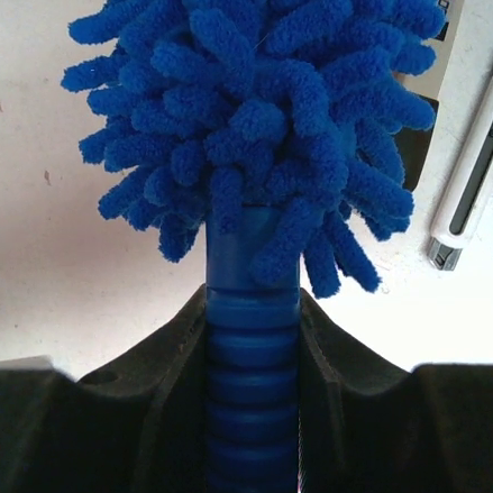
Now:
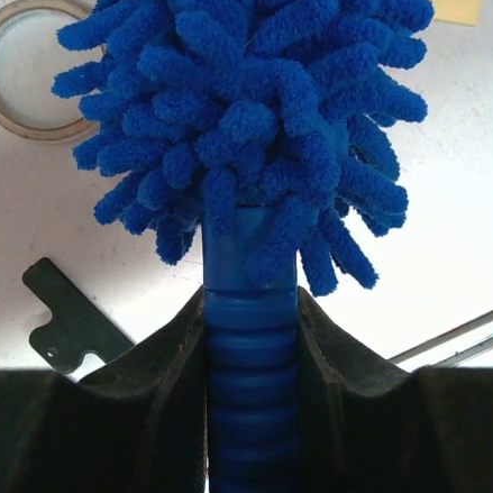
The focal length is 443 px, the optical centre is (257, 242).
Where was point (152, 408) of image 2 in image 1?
on the gripper
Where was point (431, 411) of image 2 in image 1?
on the gripper
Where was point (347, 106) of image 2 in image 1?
moved
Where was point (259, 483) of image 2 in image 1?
moved
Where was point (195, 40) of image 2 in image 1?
moved
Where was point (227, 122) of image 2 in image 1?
moved
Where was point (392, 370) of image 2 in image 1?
on the gripper
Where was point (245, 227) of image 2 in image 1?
moved
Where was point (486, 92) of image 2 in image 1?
out of view
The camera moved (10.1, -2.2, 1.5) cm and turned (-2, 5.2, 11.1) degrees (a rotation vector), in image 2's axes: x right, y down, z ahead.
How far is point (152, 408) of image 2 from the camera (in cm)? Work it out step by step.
Same point in image 1: it moves with the camera, so can't triangulate
Depth ≈ 5.4 cm
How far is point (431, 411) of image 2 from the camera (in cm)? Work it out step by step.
Same point in image 1: it moves with the camera, so can't triangulate
Depth ≈ 3.9 cm
